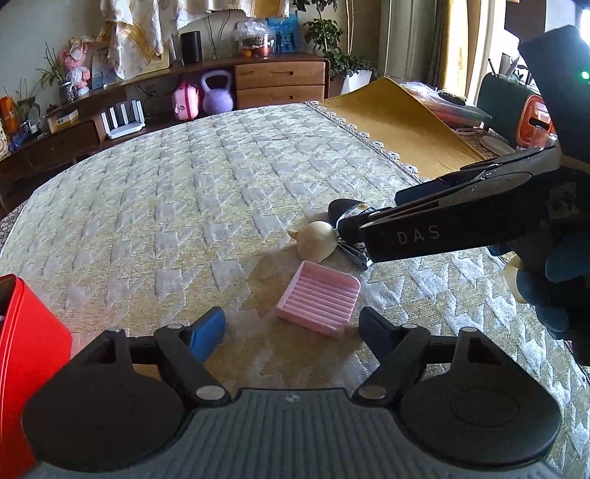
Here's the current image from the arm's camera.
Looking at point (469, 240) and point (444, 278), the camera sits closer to point (469, 240).
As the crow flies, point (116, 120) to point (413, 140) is 166.0 cm.
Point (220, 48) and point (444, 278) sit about 180.3 cm from each other.
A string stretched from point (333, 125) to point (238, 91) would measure 115.2 cm.
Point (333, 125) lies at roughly 39.5 cm from the camera.
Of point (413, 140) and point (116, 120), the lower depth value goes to point (413, 140).
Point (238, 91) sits 128.8 cm from the camera.
